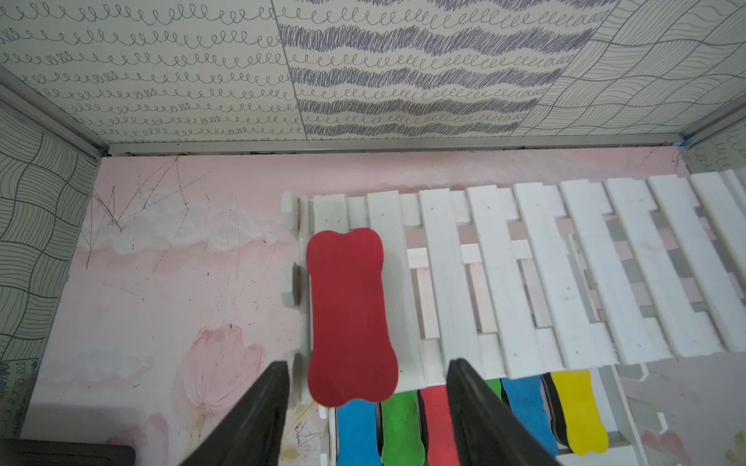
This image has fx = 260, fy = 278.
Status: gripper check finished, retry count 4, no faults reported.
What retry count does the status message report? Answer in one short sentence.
The reported retry count is 4.
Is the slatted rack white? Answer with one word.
Yes
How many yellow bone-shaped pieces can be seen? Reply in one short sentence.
There is one yellow piece in view.
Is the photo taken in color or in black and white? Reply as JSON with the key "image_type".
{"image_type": "color"}
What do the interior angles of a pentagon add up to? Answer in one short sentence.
The interior angles of a pentagon add up to 540 degrees.
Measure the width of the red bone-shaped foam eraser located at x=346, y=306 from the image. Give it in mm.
32 mm
